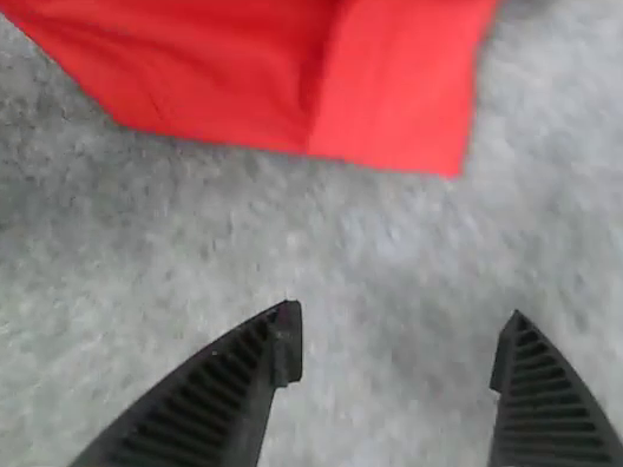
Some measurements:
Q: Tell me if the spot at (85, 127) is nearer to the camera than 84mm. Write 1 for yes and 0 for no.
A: 0
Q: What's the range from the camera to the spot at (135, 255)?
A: 194mm
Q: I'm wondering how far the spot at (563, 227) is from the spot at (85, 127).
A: 178mm
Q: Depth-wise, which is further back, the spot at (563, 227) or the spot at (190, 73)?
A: The spot at (563, 227)
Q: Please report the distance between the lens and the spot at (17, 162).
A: 185mm
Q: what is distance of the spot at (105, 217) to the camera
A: 191mm
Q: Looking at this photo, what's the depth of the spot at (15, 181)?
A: 186mm
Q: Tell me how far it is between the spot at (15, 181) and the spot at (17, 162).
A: 6mm
